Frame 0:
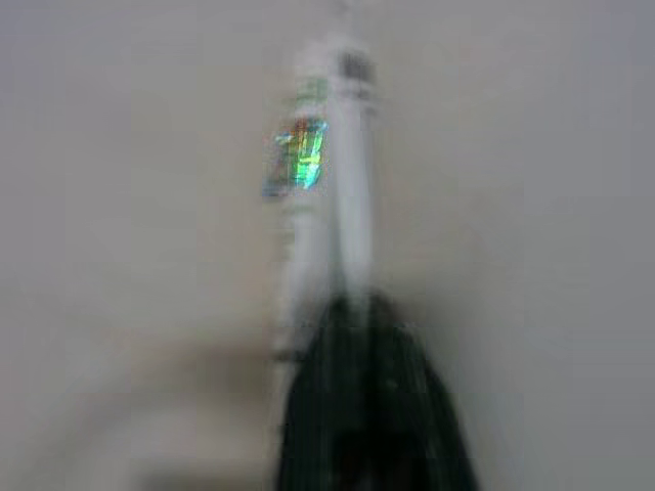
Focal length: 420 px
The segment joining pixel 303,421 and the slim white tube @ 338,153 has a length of 6.2 centimetres.
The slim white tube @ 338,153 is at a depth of 10.1 centimetres.
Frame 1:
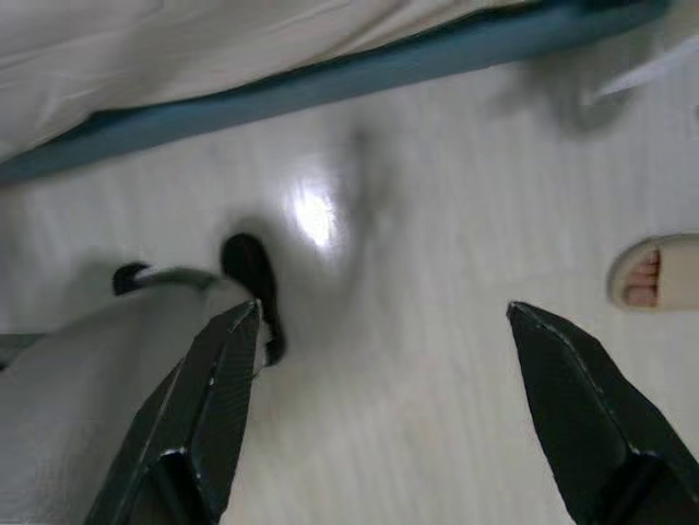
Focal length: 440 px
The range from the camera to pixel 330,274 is 63.5 centimetres.
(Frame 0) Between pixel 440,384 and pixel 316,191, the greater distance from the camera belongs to pixel 316,191.
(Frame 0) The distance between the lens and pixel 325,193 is 10.1 centimetres.
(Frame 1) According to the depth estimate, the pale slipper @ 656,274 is 58.6 centimetres from the camera.
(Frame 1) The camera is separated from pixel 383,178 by 61.2 centimetres.
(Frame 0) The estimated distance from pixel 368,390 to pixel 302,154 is 5.9 centimetres.
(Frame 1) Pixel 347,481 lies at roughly 67.6 centimetres from the camera.
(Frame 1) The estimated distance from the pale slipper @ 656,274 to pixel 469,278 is 24.4 centimetres.
